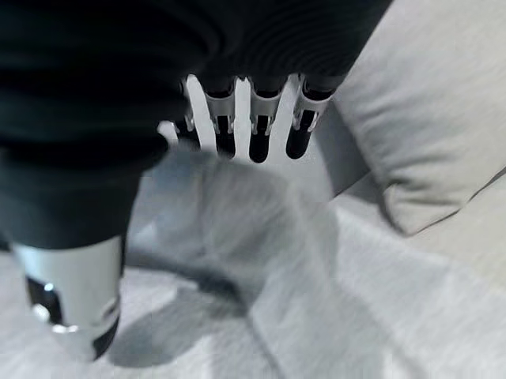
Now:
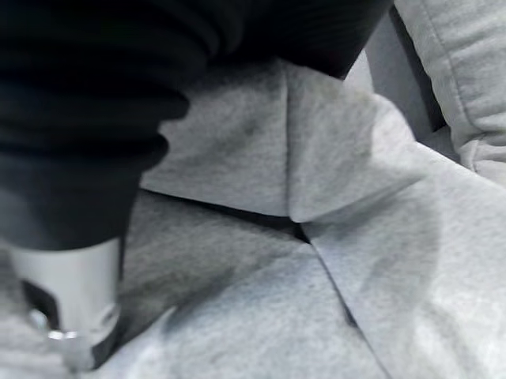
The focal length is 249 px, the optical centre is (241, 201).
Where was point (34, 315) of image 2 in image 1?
on the gripper
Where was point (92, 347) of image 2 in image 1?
on the gripper
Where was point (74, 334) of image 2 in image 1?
on the gripper
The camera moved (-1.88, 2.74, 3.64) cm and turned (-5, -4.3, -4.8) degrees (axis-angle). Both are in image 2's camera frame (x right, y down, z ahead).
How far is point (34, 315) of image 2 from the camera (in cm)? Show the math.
In image 1: it moves with the camera, so can't triangulate
Estimated depth ≈ 6.3 cm
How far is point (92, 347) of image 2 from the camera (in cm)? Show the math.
In image 1: it moves with the camera, so can't triangulate
Estimated depth ≈ 7.3 cm
